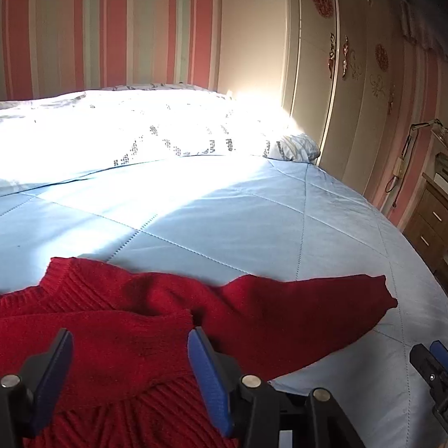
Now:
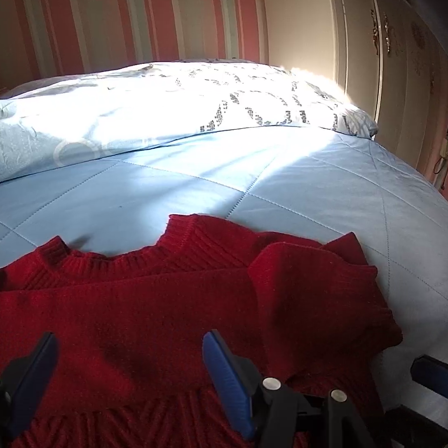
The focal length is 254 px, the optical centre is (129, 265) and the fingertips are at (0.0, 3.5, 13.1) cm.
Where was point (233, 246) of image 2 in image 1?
[102, 289]
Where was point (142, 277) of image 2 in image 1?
[16, 317]
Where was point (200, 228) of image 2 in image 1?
[74, 271]
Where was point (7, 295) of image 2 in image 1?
out of view
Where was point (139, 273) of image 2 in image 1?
[16, 311]
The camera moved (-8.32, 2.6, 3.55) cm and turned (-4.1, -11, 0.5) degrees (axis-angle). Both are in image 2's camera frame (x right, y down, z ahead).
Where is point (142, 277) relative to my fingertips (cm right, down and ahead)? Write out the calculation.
Match in image 1: (16, 317)
Lens distortion: too large to triangulate
Depth by eye ≈ 23.6 cm
Right of the camera = (x − centre x) × depth / focal length = (142 − 129) × 23.6 / 254 = 1.2 cm
Down from the camera = (y − centre y) × depth / focal length = (277 − 265) × 23.6 / 254 = 1.1 cm
From the fingertips = (right, down, depth) − fingertips = (1.2, 1.1, 23.6) − (0.0, 3.5, 13.1) = (1.2, -2.4, 10.5) cm
Between the fingers? no
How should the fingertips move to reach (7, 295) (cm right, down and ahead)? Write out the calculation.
Match in image 1: out of view, so can't triangulate
Depth by eye ≈ 23.8 cm
Right of the camera ≈ -12.5 cm
Down from the camera ≈ 3.1 cm
From the fingertips = (right, down, depth) − fingertips = (-12.5, 3.1, 23.8) − (0.0, 3.5, 13.1) = (-12.5, -0.4, 10.7) cm
Between the fingers? no
